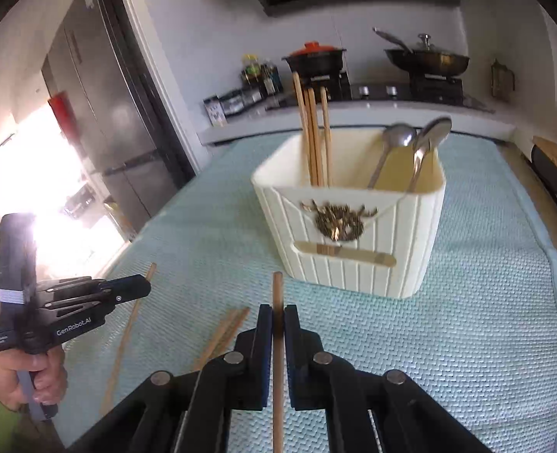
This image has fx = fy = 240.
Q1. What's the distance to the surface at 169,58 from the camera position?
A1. 62.3 cm

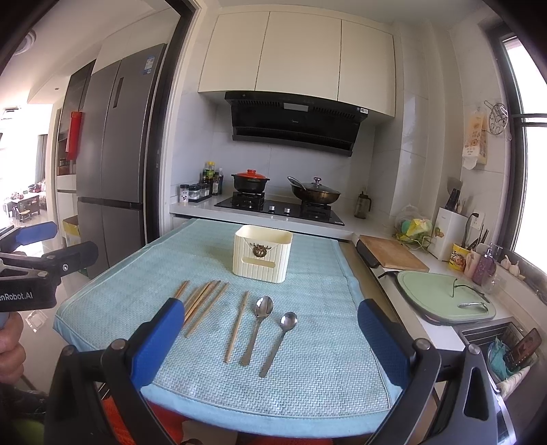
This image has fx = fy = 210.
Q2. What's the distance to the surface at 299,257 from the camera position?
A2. 80.1 cm

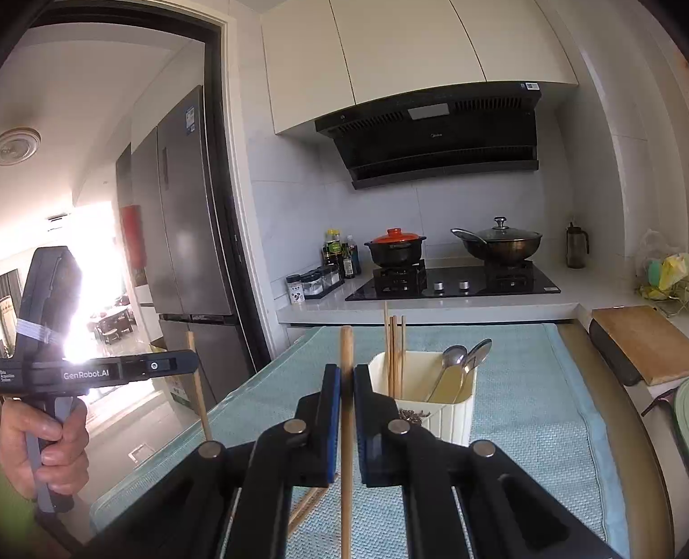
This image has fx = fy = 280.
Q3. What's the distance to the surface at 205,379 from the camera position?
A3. 134.0 cm

